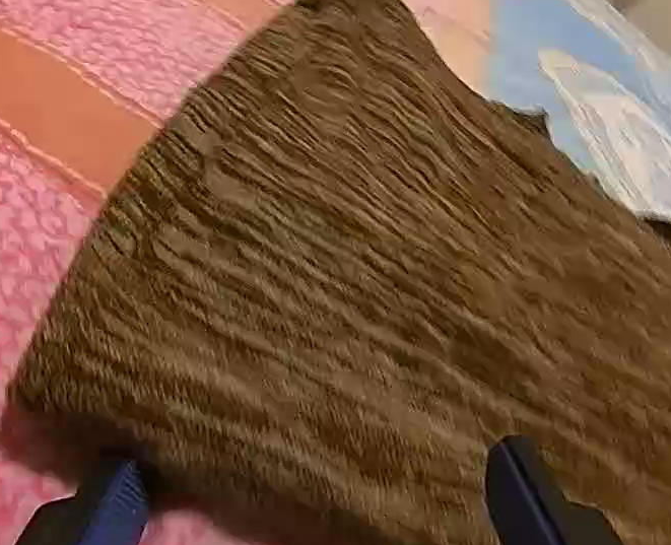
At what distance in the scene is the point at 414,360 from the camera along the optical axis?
0.160 m

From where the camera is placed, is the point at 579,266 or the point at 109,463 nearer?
the point at 109,463

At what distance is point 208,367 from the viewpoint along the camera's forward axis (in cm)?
12.7

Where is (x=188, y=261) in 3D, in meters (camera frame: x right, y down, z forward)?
(-0.034, -0.003, 0.141)

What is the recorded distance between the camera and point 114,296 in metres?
0.125

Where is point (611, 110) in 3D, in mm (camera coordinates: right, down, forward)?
(239, -141, 491)

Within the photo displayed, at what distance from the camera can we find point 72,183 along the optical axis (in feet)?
0.491

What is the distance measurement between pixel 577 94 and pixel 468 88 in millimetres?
204

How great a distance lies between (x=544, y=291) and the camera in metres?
0.215

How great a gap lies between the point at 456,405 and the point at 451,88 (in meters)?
0.166

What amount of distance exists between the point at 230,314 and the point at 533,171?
0.618 ft

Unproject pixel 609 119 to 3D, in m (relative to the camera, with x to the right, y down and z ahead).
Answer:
(0.221, -0.124, 0.459)

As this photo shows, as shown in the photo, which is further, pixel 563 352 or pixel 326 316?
pixel 563 352

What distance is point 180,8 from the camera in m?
0.218

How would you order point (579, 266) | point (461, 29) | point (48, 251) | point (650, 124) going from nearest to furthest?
point (48, 251), point (579, 266), point (461, 29), point (650, 124)

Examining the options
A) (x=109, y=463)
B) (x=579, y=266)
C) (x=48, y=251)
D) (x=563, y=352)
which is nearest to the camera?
(x=109, y=463)

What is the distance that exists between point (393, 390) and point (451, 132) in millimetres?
135

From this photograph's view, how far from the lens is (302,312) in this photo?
150mm

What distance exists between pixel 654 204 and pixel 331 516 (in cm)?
37.0

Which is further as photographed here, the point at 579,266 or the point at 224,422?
the point at 579,266

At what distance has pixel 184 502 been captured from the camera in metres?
0.120

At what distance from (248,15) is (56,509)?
0.211 metres

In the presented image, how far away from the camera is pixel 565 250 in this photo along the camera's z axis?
9.73 inches
